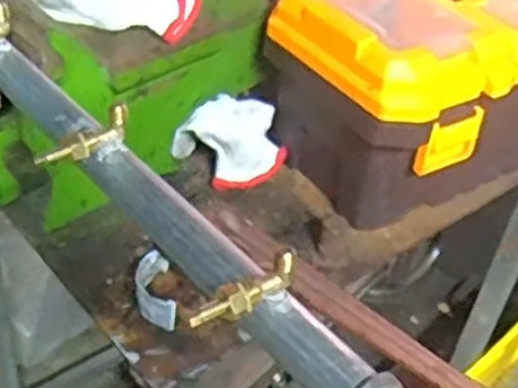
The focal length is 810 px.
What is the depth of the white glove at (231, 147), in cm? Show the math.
Edge pixels: (170, 151), (286, 151)
Real span ≈ 12.3 cm
Span in the image = 286 - 170 = 116 px
Distance = focal length × real span / span in the image = 810 × 12.3 / 116 = 85.9 cm
